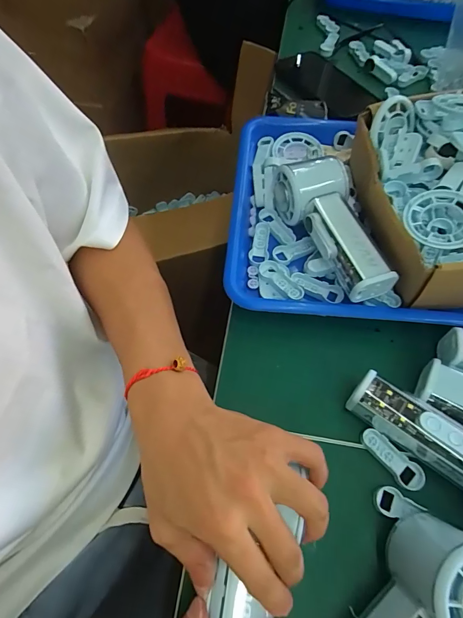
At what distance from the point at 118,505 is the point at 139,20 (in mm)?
1196

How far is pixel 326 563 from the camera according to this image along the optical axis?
25.6 cm

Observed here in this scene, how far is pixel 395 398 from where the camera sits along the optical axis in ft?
0.853

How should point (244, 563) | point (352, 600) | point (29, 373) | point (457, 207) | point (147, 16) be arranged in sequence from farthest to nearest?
point (147, 16) → point (457, 207) → point (352, 600) → point (29, 373) → point (244, 563)

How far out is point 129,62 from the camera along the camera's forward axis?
1055mm

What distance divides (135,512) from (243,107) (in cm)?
71.5

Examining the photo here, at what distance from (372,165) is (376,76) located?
27.2 centimetres

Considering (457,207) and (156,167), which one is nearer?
(457,207)

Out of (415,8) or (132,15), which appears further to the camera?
(132,15)

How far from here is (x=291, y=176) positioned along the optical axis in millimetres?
334

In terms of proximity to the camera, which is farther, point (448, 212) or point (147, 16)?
point (147, 16)

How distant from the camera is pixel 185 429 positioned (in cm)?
21.2

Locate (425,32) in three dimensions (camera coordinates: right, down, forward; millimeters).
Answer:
(281, -401, 519)

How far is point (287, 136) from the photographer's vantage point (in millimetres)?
414

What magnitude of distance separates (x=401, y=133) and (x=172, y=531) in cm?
36.6

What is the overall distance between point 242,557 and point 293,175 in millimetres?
297

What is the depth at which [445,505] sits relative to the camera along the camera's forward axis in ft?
0.850

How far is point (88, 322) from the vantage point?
287 mm

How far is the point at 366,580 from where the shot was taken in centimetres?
24.2

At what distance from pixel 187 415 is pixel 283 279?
16.8 cm

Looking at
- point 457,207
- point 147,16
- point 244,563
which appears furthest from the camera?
point 147,16

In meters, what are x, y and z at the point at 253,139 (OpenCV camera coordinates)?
(0.025, -0.198, 0.419)

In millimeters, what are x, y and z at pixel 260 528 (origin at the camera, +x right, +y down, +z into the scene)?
(15, 117, 190)
